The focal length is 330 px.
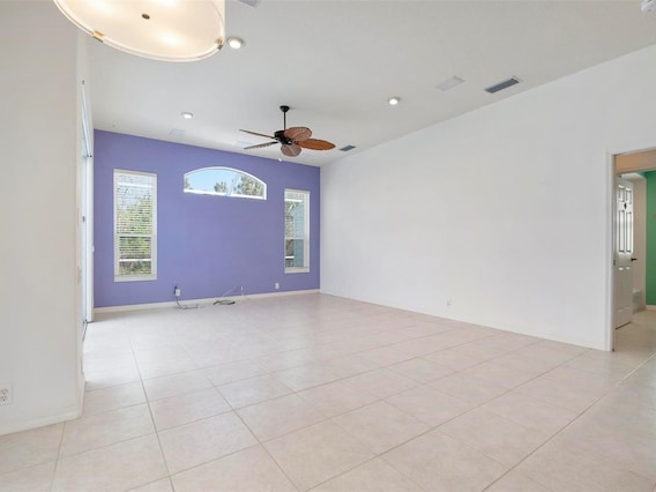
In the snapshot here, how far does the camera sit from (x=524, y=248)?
447 cm

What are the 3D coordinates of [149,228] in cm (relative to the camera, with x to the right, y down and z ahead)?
(-348, -35, 654)

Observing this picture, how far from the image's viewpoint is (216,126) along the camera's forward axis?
5.76 meters

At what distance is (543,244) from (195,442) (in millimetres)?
4435

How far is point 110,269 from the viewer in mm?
6101

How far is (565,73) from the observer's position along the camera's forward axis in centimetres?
396

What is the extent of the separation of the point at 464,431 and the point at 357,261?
5341 mm

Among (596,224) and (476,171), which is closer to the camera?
(596,224)

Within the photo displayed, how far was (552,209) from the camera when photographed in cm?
421

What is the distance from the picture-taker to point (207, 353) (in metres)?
3.78

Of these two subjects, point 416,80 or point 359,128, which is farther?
point 359,128

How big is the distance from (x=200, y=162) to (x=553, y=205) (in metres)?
6.33

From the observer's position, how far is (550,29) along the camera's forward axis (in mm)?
3120

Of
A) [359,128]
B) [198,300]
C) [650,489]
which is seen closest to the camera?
[650,489]

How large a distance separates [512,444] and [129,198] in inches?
271

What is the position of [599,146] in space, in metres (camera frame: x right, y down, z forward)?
(3.15, -1.16, 3.78)

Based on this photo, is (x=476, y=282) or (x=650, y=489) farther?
(x=476, y=282)

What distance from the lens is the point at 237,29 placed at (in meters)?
3.18

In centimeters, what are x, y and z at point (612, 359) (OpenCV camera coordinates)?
(301, 120, 345)

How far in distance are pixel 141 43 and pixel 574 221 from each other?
4632mm

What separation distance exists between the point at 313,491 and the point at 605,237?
408 centimetres

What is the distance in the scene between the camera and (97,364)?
3.46m

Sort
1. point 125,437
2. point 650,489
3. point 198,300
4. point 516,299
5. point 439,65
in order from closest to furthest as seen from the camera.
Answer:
point 650,489
point 125,437
point 439,65
point 516,299
point 198,300
